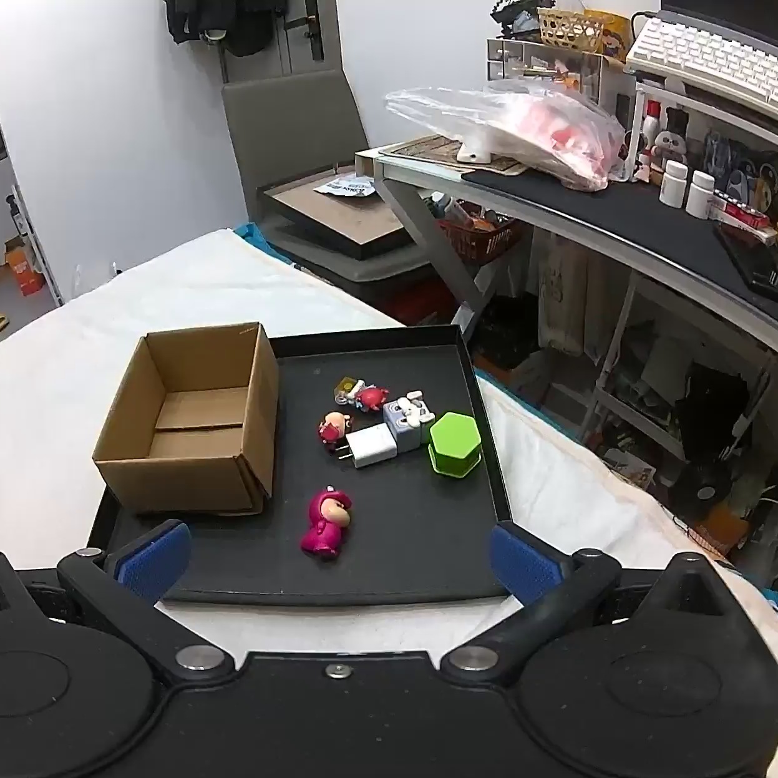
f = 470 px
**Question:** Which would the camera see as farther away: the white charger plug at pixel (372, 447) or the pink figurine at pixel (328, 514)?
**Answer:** The white charger plug.

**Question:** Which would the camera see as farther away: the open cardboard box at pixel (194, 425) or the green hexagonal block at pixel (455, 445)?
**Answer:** The open cardboard box.

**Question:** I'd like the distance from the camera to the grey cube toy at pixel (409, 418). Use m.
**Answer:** Roughly 0.471 m.

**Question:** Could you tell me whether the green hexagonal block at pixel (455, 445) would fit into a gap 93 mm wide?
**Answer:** Yes.

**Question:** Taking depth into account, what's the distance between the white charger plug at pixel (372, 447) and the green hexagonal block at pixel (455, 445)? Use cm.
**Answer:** Roughly 8.9 cm.

